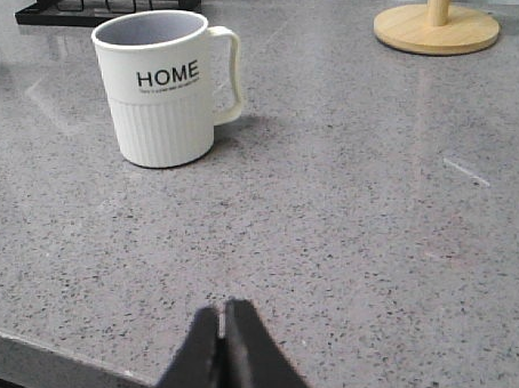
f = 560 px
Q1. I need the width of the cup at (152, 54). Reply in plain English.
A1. It measures about 10.9 centimeters.

